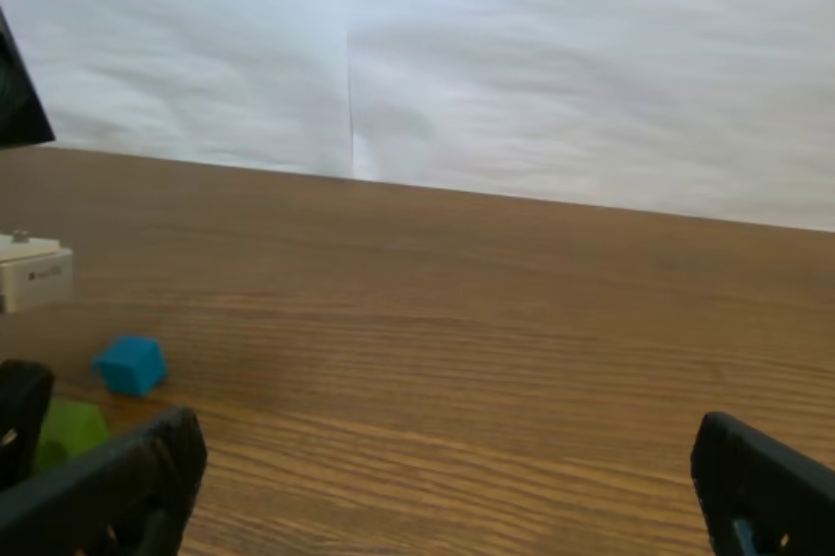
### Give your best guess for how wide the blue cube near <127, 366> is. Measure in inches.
The blue cube near <127, 366>: about 1.6 inches.

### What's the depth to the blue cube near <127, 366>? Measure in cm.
It's 32.1 centimeters away.

